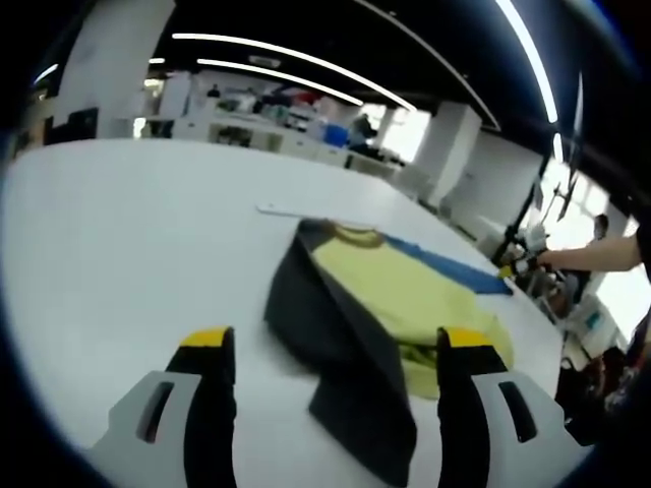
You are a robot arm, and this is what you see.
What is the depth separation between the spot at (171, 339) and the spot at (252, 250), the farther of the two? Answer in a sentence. Depth difference is 146 mm.
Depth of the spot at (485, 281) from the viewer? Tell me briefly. Around 449 mm.
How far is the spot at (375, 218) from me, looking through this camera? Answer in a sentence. That's 553 mm.
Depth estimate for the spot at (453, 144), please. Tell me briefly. Approximately 3374 mm.
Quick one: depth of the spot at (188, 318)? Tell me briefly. Roughly 153 mm from the viewpoint.
